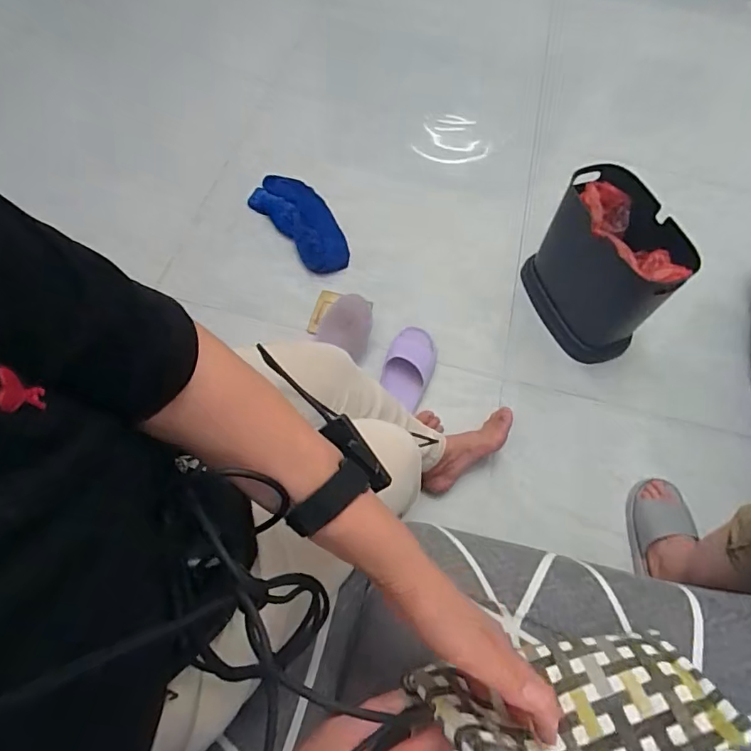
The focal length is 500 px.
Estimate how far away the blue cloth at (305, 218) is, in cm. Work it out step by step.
Edge pixels: (263, 178), (346, 267)
True size: about 30.0 cm
Apparent size = sqrt((346 - 263)^2 + (267 - 178)^2) = 122 px
Depth = focal length * true size / apparent size = 500 * 30.0 / 122 = 123.0 cm
